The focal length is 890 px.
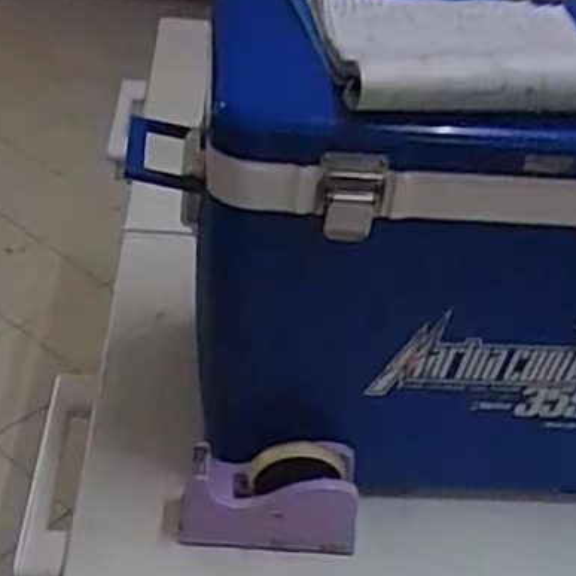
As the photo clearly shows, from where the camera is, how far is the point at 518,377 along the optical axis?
76.1 centimetres

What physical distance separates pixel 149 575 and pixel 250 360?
0.690 feet

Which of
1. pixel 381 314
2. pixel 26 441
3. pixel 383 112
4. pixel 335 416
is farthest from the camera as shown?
pixel 26 441

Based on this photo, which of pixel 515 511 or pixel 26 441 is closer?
pixel 515 511

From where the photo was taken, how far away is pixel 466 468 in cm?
82.3

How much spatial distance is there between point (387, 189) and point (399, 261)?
64mm

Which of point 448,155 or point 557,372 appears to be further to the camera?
point 557,372

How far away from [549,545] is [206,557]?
32.0 cm

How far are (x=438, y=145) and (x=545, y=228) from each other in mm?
108

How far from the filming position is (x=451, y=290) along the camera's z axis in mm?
701

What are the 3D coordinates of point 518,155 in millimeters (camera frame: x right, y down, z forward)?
(160, -91, 642)

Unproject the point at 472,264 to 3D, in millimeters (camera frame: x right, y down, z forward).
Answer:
(139, -17, 686)

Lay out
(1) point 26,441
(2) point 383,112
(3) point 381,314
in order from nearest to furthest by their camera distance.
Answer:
1. (2) point 383,112
2. (3) point 381,314
3. (1) point 26,441

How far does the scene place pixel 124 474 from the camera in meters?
0.84

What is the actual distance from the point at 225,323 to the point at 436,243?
198 mm

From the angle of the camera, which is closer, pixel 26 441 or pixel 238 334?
pixel 238 334

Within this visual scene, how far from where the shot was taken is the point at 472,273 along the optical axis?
2.271ft

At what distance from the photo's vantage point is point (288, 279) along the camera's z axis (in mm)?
705

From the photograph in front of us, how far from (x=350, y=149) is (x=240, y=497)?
1.072 feet

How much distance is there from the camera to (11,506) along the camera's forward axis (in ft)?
6.43

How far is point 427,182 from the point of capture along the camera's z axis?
2.119 feet

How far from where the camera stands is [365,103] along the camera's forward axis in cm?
61.9

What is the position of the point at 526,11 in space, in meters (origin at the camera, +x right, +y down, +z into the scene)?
(0.201, -0.232, 0.795)
